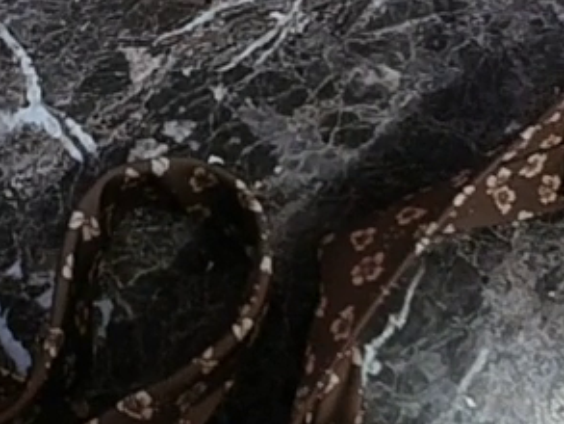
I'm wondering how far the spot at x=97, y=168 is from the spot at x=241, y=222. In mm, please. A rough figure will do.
Roughly 52 millimetres.
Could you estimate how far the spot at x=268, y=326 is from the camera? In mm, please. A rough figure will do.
Roughly 204 millimetres.
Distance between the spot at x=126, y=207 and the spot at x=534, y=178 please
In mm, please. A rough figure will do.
Roughly 139 millimetres.
